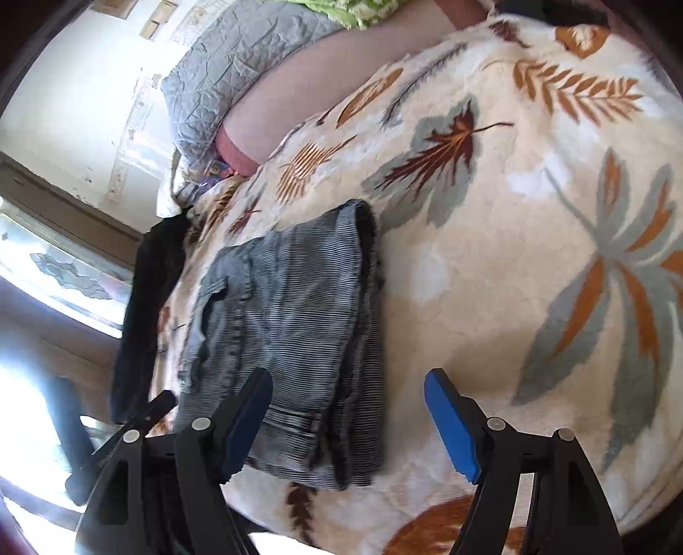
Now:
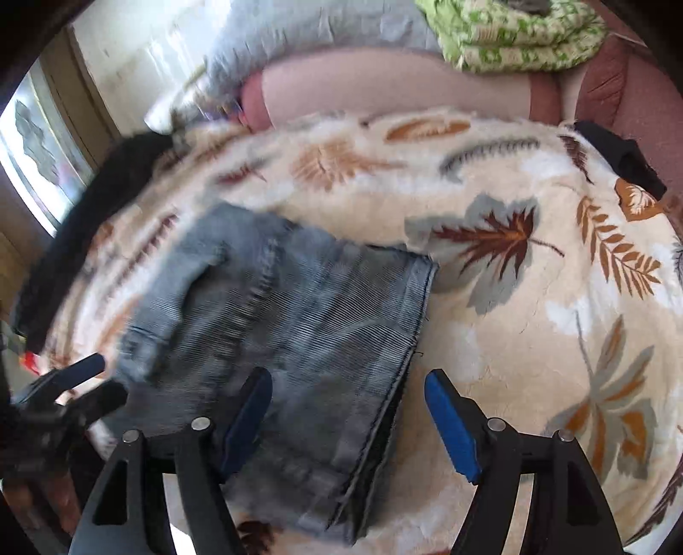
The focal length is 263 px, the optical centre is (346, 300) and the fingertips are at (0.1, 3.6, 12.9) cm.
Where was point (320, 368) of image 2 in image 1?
[290, 331]
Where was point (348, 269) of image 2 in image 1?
[288, 246]
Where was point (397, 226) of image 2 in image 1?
[355, 191]
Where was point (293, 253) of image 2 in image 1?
[256, 256]
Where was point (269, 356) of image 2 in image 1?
[260, 339]
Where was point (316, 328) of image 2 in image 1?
[281, 302]
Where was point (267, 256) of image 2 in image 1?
[245, 269]
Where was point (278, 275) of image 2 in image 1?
[253, 277]
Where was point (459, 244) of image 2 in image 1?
[409, 175]
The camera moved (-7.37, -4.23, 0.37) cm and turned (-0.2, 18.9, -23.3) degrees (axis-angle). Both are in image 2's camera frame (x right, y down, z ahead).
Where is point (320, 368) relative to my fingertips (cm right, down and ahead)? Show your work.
Match in image 1: (290, 331)
Lens distortion: small
With the camera's turn undone = (290, 331) rotated by (0.2, -18.9, 23.3) degrees = (182, 287)
Parallax in x = 182 - 320 = -138 px
Pixels from centre = 182 - 346 = -164 px
Depth = (focal length × move right - pixels from centre × move ahead) / parallax = (263 × (-7.37) - (-164) × 0.37) / (-138) = (-1938.31 - (-60.68)) / (-138) = -1877.63 / (-138) = 13.6 cm
Right of the camera = (x - centre x) × depth / focal length = (320 - 346) × 13.6 / 263 = -1.3 cm
Down from the camera = (y - centre y) × depth / focal length = (368 - 300) × 13.6 / 263 = 3.5 cm
From the fingertips = (right, down, depth) - fingertips = (-1.3, 3.5, 13.6) - (0.1, 3.6, 12.9) = (-1.4, -0.1, 0.7) cm
Between the fingers? maybe
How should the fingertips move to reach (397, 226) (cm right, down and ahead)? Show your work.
Match in image 1: (355, 191)
Lens distortion: small
With the camera's turn undone = (355, 191) rotated by (0.2, -18.9, 23.3) degrees = (313, 183)
Parallax in x = 313 - 397 = -84 px
Pixels from centre = 313 - 346 = -33 px
Depth = (focal length × move right - pixels from centre × move ahead) / parallax = (263 × (-7.37) - (-33) × 0.37) / (-84) = (-1938.31 - (-12.21)) / (-84) = -1926.1 / (-84) = 22.9 cm
Right of the camera ≈ 4.7 cm
Down from the camera ≈ -6.8 cm
From the fingertips = (right, down, depth) - fingertips = (4.7, -6.8, 22.9) - (0.1, 3.6, 12.9) = (4.6, -10.4, 10.0) cm
Between the fingers? no
